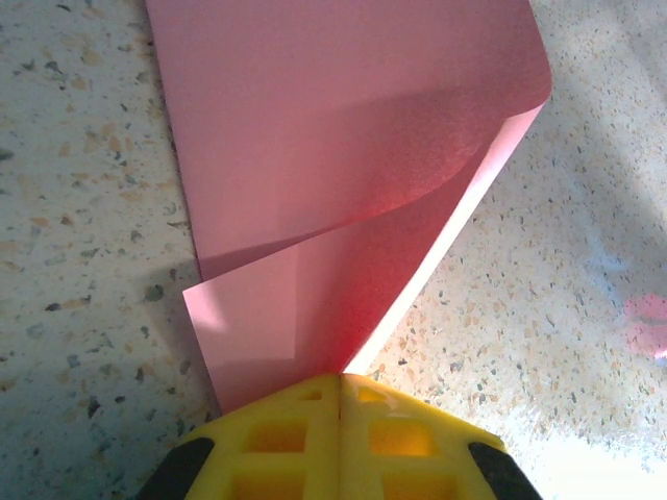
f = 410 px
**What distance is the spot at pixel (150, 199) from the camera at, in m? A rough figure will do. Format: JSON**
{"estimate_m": 0.09}

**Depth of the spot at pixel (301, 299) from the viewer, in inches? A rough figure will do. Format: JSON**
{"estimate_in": 4}

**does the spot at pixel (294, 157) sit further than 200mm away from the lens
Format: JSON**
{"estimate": false}

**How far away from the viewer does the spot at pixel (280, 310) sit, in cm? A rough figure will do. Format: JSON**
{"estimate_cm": 10}

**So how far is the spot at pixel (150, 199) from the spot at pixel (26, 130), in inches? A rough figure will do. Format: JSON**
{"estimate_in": 1}

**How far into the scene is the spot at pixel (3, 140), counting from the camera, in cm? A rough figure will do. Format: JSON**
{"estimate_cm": 7}

